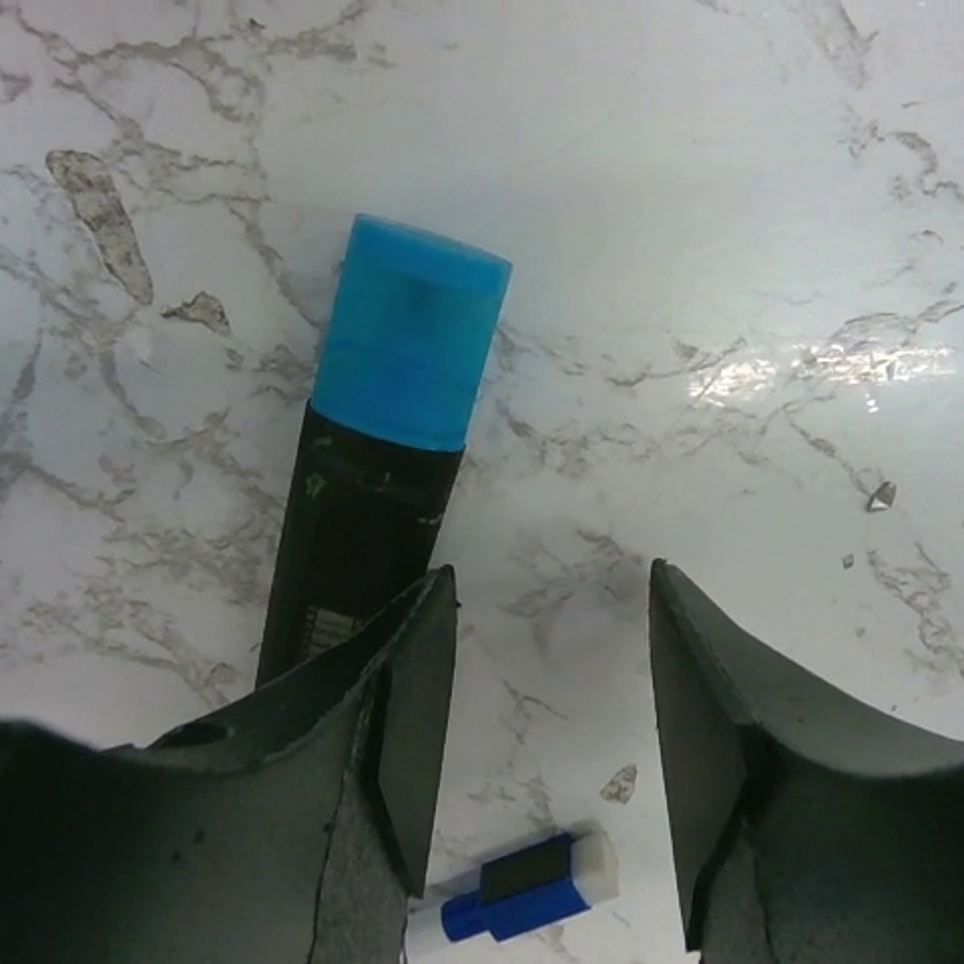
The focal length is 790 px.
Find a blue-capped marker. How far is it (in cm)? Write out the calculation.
Location: (420, 296)
Opposite edges: (299, 446), (453, 485)
Apparent size = √((453 − 299)² + (485 − 446)²) = 159 px
Physical size ≈ 2.7 cm
Distance = focal length × physical size / apparent size = 790 × 2.7 / 159 = 13.4 cm
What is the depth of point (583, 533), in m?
0.152
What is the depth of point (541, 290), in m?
0.137
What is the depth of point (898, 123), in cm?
12.8
